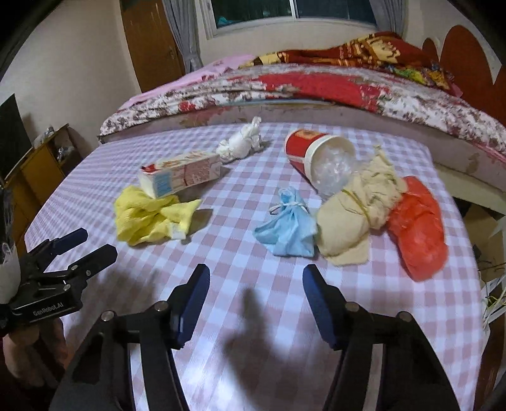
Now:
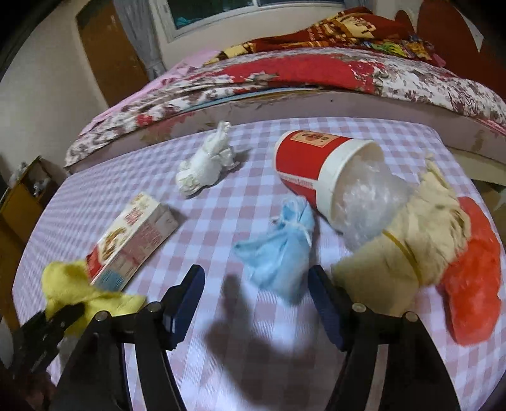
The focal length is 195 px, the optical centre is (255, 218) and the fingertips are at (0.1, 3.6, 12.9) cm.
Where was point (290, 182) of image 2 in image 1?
[293, 159]
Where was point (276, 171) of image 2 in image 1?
[286, 153]
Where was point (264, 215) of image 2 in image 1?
[276, 178]
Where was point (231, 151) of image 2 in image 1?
[259, 138]
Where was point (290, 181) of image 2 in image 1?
[292, 160]
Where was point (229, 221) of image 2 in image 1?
[252, 179]
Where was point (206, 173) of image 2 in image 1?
[240, 149]
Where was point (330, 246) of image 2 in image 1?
[313, 199]
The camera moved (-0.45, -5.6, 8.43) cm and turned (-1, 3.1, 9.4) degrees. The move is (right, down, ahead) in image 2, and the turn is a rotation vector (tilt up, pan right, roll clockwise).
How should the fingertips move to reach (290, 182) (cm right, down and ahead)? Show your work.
Match in image 1: (293, 159)
Lens distortion: too large to triangulate
Depth ≈ 15.2 cm
Right of the camera = (x - centre x) * depth / focal length = (290 - 255) * 15.2 / 195 = 2.7 cm
Down from the camera = (y - centre y) * depth / focal length = (182 - 218) * 15.2 / 195 = -2.8 cm
From the fingertips = (right, down, depth) - fingertips = (2.7, -2.8, 15.2) - (0.1, 3.6, 12.9) = (2.6, -6.4, 2.3) cm
Would the fingertips close on that exact spot? no
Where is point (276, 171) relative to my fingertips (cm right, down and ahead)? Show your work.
Match in image 1: (286, 153)
Lens distortion: too large to triangulate
Depth ≈ 16.7 cm
Right of the camera = (x - centre x) * depth / focal length = (276 - 255) * 16.7 / 195 = 1.8 cm
Down from the camera = (y - centre y) * depth / focal length = (171 - 218) * 16.7 / 195 = -4.0 cm
From the fingertips = (right, down, depth) - fingertips = (1.8, -4.0, 16.7) - (0.1, 3.6, 12.9) = (1.7, -7.6, 3.8) cm
Would the fingertips close on that exact spot? no
